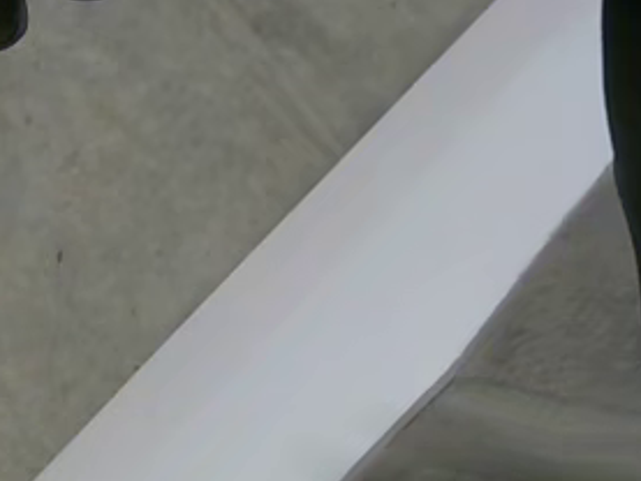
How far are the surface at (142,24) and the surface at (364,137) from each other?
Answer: 188 millimeters
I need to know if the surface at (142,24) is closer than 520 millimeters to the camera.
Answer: no
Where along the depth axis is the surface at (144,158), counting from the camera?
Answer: 661 millimeters
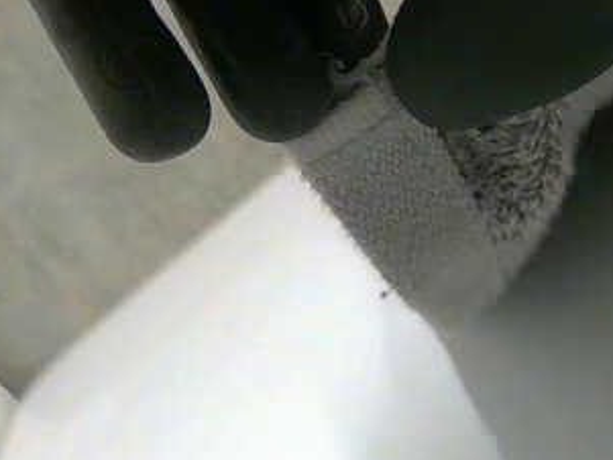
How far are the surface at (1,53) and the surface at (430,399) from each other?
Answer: 483 millimeters
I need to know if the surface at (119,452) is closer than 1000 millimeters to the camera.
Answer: yes
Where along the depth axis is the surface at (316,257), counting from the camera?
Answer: 473 millimeters
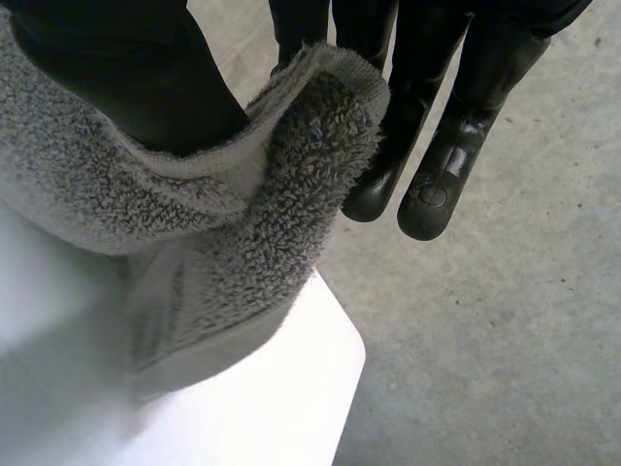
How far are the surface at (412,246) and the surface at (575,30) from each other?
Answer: 418 millimeters
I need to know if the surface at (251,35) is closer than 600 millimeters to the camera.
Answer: no
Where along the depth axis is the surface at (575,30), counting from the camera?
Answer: 566 millimeters
